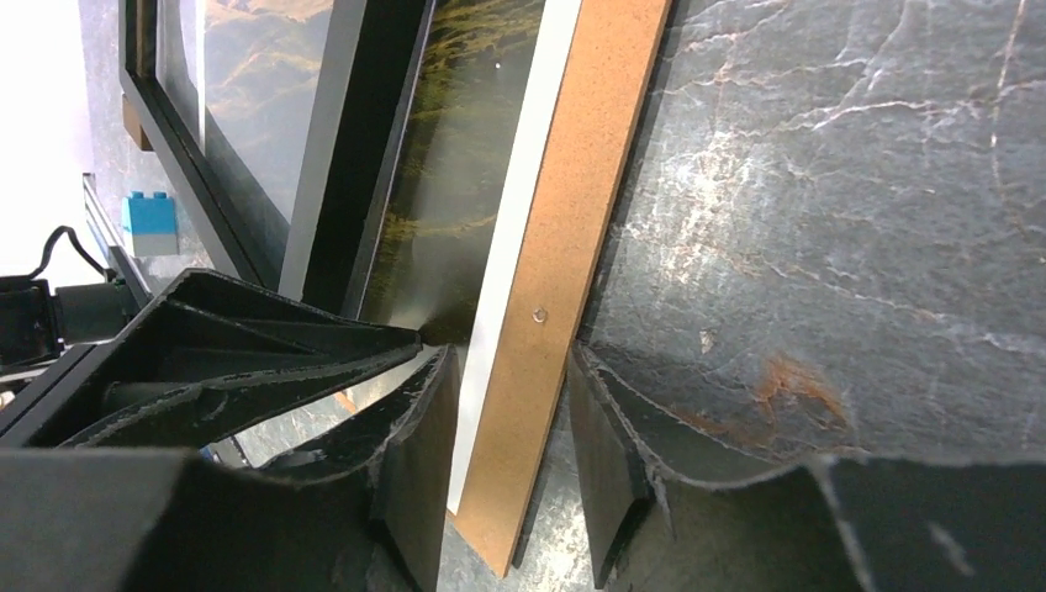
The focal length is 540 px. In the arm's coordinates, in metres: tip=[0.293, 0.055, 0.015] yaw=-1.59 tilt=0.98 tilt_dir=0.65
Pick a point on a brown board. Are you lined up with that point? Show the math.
Brown board: pixel (619, 30)
Going straight down, the gripper lands at: (547, 347)
Offset right in the image ~ 0.022 m
Offset up in the image ~ 0.084 m
Image right, in the arm's axes = (cos(yaw), sin(yaw)) = (cos(-1.59), sin(-1.59)) = (-0.019, -1.000)
Image up, in the arm's axes = (-sin(yaw), cos(yaw)) = (1.000, -0.019)
Move = offset right * image right + offset up * image up = 0.022 * (-0.019, -1.000) + 0.084 * (1.000, -0.019) = (0.084, -0.024) m
New position = tip + move = (0.293, 0.055) + (0.084, -0.024) = (0.377, 0.031) m
Distance to move = sqrt(0.084**2 + (-0.024)**2) = 0.087 m
Lined up (within 0.02 m)? 0.087 >= 0.02, so no
